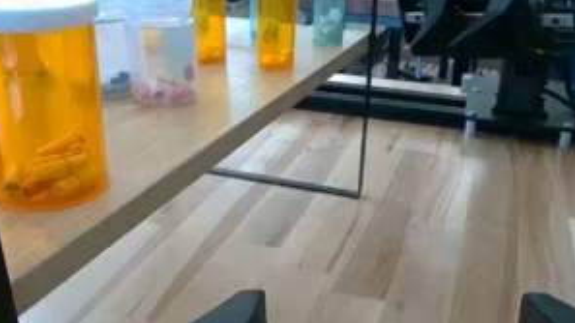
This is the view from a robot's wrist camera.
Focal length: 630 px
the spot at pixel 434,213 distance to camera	53.9 cm
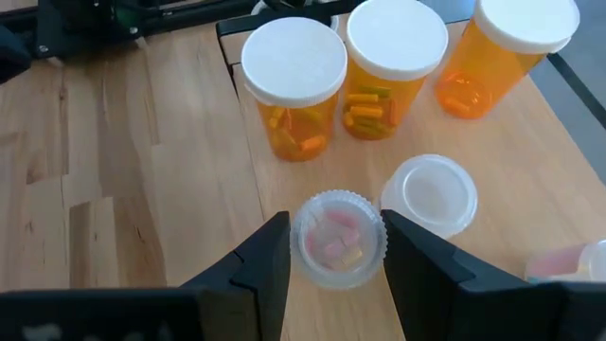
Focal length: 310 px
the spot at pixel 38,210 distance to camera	31.5 cm
